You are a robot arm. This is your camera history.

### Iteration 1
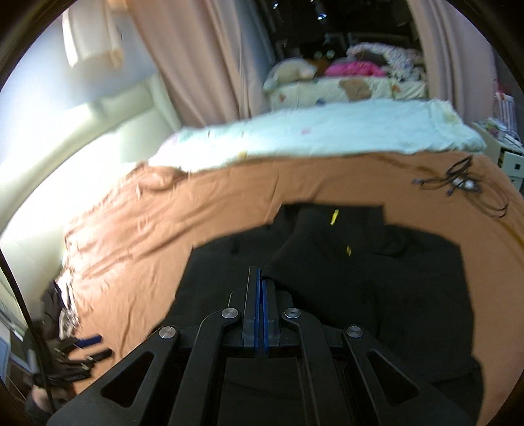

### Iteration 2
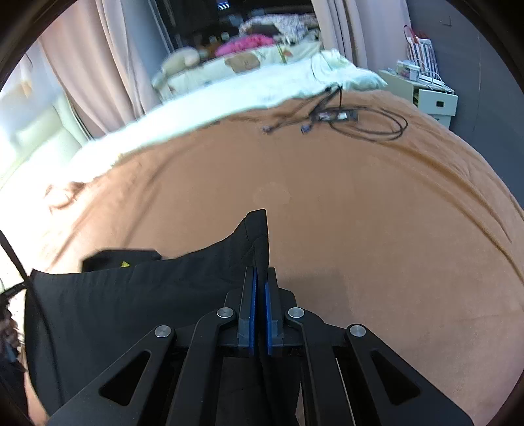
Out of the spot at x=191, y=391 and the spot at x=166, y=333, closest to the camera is the spot at x=191, y=391.
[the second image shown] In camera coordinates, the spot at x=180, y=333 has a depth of 69 mm.
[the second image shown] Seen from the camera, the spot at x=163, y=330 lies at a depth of 65 mm.
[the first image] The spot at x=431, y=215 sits 286 mm from the camera.
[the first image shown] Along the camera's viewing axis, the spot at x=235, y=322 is 75 mm out.
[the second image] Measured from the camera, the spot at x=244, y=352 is 65 mm away.
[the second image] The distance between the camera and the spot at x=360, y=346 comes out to 57 mm.
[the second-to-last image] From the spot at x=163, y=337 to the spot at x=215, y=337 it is 20 mm.
